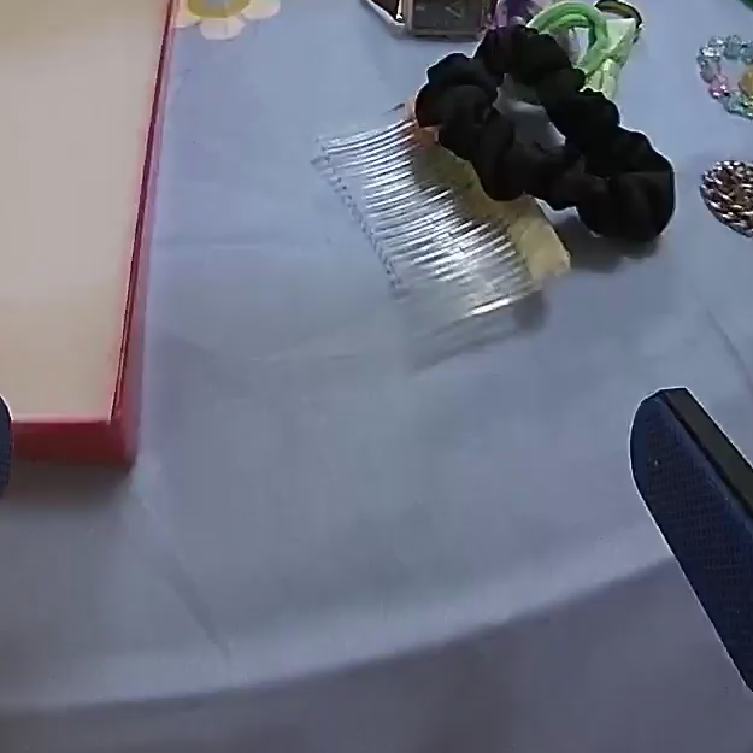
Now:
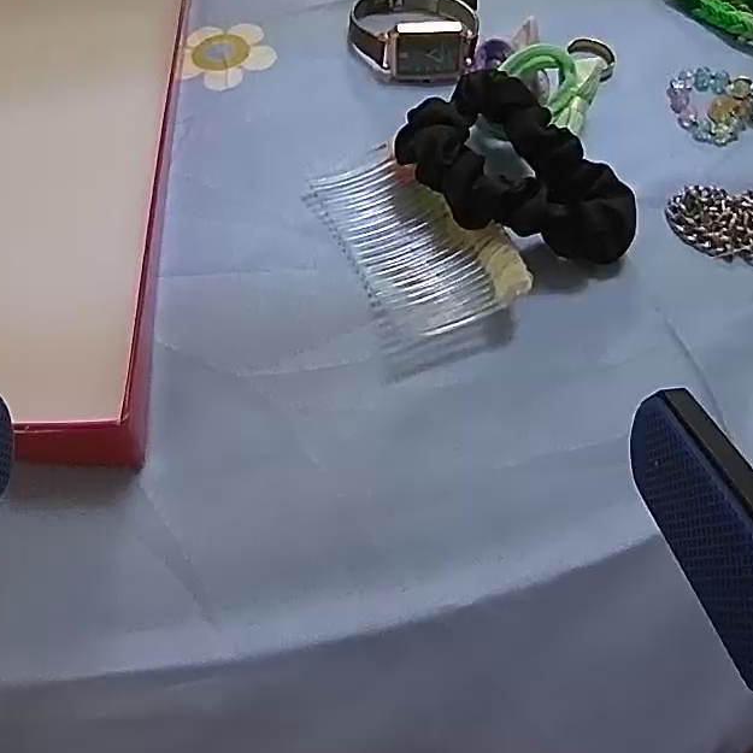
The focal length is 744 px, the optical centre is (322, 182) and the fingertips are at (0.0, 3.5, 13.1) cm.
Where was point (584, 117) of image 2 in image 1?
[617, 82]
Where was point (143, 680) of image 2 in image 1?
[145, 707]
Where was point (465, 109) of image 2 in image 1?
[493, 67]
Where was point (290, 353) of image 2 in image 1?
[301, 337]
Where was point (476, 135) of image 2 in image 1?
[503, 97]
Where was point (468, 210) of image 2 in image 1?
[500, 181]
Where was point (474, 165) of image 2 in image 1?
[505, 131]
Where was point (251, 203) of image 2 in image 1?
[255, 166]
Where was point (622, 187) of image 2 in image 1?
[660, 160]
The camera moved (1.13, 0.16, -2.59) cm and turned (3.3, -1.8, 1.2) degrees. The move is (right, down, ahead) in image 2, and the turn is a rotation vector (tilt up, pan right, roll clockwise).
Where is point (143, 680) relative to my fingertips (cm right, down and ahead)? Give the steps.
Match in image 1: (145, 707)
Lens distortion: too large to triangulate
Depth: about 15.9 cm
Right of the camera: about -4.7 cm
Down from the camera: about 13.1 cm
Offset = (right, down, depth) - fingertips = (-4.7, 13.1, 15.9) - (0.0, 3.5, 13.1) = (-4.7, 9.6, 2.8) cm
Between the fingers? no
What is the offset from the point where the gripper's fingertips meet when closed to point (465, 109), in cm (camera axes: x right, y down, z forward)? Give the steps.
Match in image 1: (493, 67)
Lens distortion: small
Corrected for the turn = (493, 67) rotated by (-3.3, 1.8, -1.2) degrees = (514, 106)
Parallax in x = 514 - 465 = 49 px
Pixels from centre = 514 - 322 = 192 px
Depth = (focal length * move right - pixels from centre * move ahead) / parallax = (744 * 1.13 - 192 * (-2.59)) / 49 = (840.72 - (-497.28)) / 49 = 1338 / 49 = 27.3 cm
Right of the camera = (x - centre x) * depth / focal length = (465 - 322) * 27.3 / 744 = 5.2 cm
Down from the camera = (y - centre y) * depth / focal length = (109 - 182) * 27.3 / 744 = -2.7 cm
Offset = (right, down, depth) - fingertips = (5.2, -2.7, 27.3) - (0.0, 3.5, 13.1) = (5.2, -6.2, 14.2) cm
Between the fingers? no
